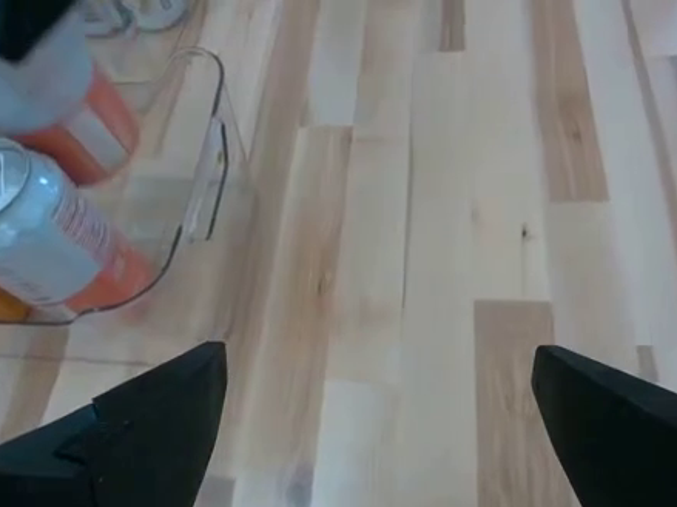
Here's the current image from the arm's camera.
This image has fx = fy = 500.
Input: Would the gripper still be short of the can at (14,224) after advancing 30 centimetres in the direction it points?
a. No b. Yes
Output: a. No
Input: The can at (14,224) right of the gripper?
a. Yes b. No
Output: b. No
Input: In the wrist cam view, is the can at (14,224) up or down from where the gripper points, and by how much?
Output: up by 0.2 centimetres
